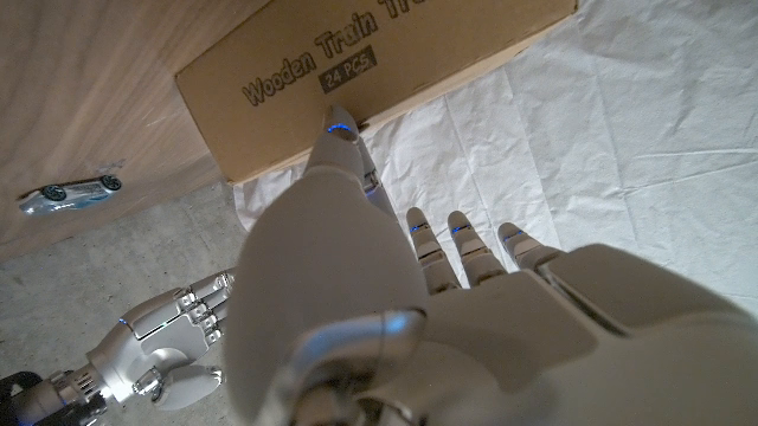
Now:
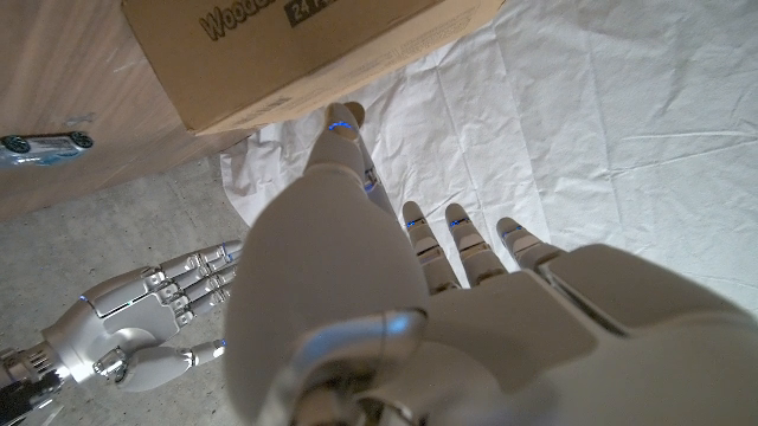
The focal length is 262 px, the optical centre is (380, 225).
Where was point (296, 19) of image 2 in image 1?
[329, 87]
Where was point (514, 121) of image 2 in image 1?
[523, 142]
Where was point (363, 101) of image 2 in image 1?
[371, 125]
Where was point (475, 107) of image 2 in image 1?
[483, 129]
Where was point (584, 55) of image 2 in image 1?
[591, 77]
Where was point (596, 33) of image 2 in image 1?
[601, 57]
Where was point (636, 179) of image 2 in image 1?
[650, 197]
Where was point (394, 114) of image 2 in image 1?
[403, 137]
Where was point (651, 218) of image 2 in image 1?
[668, 235]
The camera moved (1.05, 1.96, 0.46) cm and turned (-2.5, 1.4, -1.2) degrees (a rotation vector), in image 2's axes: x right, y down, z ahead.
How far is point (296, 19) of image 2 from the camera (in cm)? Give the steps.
Same point in image 1: (329, 87)
Lens distortion: small, but non-square pixels can throw off triangulation
Estimated depth ≈ 13.0 cm
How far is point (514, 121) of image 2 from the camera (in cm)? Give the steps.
Same point in image 1: (523, 142)
Lens distortion: small, but non-square pixels can throw off triangulation
Estimated depth ≈ 50.8 cm
